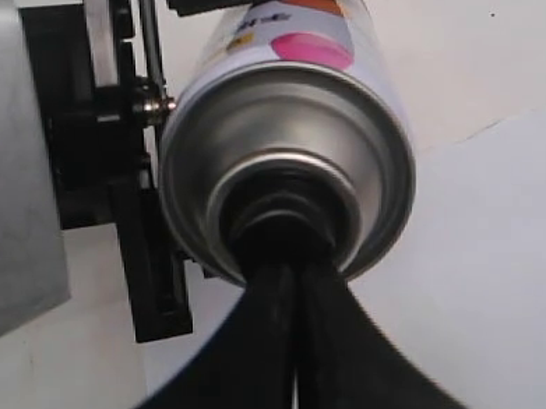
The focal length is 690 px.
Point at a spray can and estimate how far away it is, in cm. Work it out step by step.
Pixel: (289, 97)
Edge pixels: (160, 143), (407, 134)
Size in the image = √((407 − 160)² + (143 − 134)²) = 247 px
True size ≈ 5.6 cm
Distance = focal length × true size / size in the image = 690 × 5.6 / 247 = 15.6 cm
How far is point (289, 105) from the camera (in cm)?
15.0
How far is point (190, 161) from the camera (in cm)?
15.6
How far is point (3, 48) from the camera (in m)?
0.13
